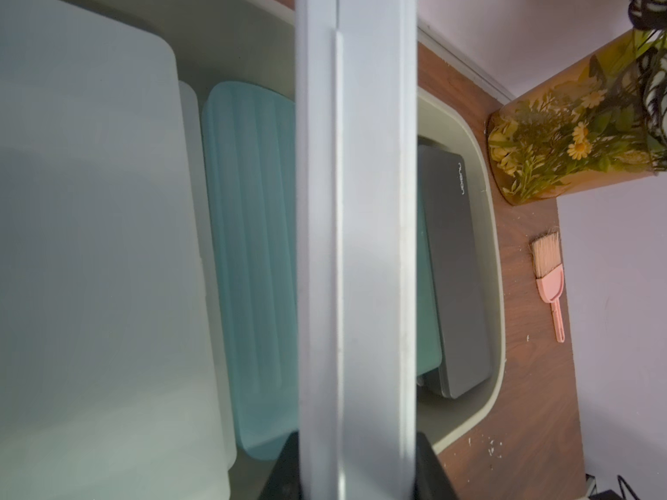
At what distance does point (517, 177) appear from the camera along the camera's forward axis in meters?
0.419

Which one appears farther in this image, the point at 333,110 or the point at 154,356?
the point at 154,356

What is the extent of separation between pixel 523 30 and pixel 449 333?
40.0 cm

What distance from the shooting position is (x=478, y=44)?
1.338 feet

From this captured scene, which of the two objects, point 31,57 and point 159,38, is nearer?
point 31,57

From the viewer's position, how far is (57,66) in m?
0.139

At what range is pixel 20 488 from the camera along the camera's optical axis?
0.376 ft

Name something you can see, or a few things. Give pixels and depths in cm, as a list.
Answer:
- dark grey case [456,270]: 25.9 cm

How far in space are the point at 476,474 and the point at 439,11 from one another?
1.751ft

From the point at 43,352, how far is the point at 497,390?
0.309 m

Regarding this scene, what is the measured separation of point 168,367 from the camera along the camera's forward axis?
0.144 m

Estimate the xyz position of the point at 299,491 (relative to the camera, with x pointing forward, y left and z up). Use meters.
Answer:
(0.069, 0.008, -0.055)

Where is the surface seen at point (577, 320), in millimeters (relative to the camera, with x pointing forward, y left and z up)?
(598, -546, -148)

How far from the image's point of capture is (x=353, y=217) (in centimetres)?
6.8

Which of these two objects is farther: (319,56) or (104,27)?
(104,27)

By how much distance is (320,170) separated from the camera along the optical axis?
6.8cm

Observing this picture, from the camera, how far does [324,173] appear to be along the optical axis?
68mm

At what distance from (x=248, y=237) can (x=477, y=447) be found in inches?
13.97
